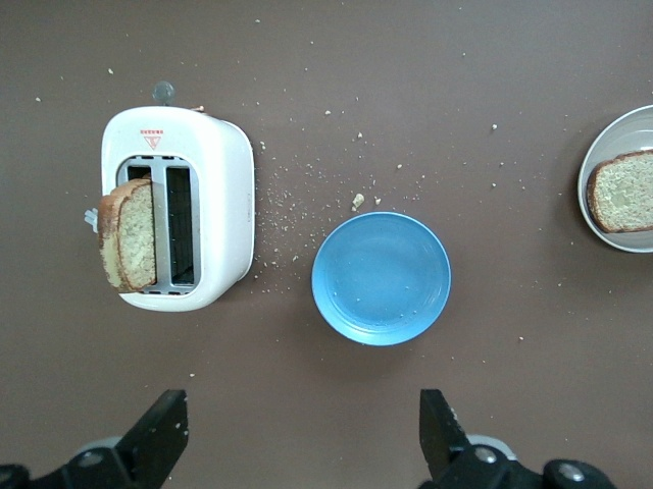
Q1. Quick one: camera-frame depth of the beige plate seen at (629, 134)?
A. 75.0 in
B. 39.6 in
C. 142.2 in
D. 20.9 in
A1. D.

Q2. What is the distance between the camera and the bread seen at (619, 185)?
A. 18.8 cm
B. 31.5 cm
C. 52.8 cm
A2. C.

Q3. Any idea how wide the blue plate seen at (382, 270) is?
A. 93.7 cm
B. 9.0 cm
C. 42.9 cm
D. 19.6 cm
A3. D.

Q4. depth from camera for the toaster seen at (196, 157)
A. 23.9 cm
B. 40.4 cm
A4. B.

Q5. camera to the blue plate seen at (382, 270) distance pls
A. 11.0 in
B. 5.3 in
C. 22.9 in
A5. C.

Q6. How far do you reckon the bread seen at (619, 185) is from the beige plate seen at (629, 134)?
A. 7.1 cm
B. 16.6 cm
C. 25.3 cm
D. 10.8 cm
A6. A.

